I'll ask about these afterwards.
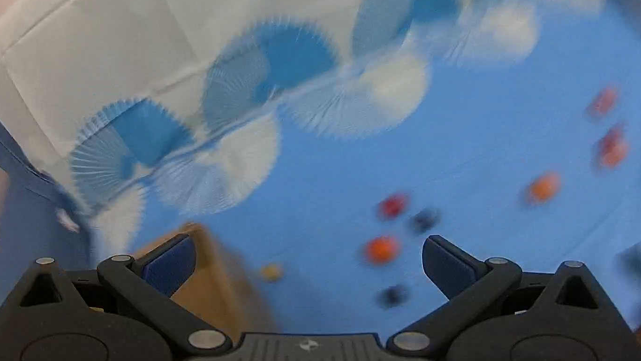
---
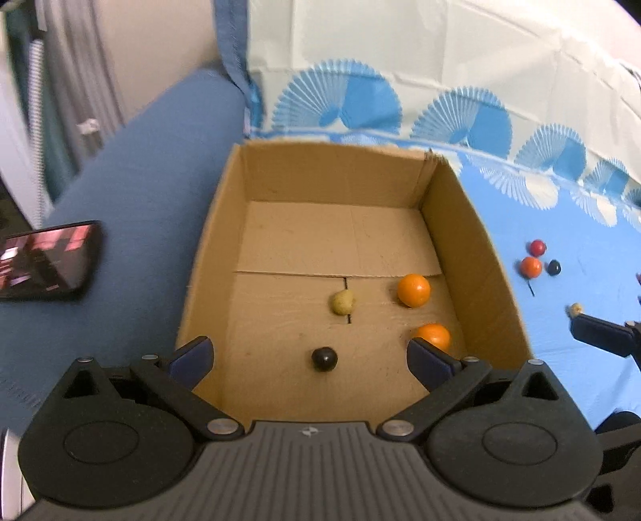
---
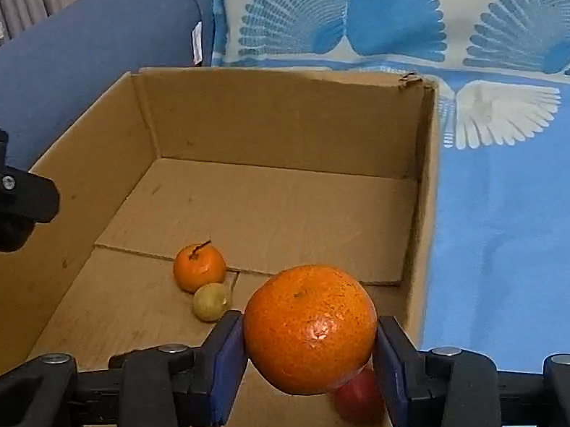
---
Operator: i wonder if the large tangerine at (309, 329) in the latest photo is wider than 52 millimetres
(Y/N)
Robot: N
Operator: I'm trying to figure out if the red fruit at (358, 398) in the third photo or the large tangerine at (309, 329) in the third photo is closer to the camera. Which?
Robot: the large tangerine
